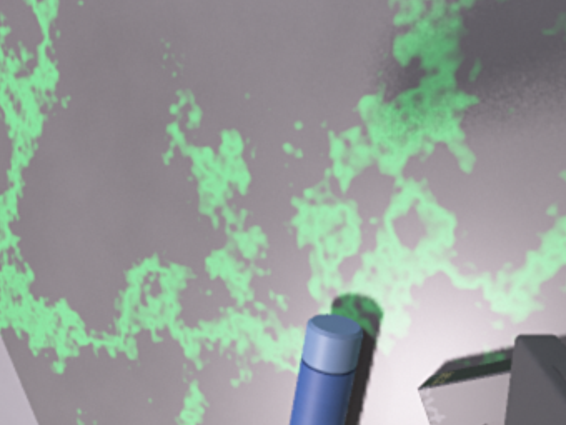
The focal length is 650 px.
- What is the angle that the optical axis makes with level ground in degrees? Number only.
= 56
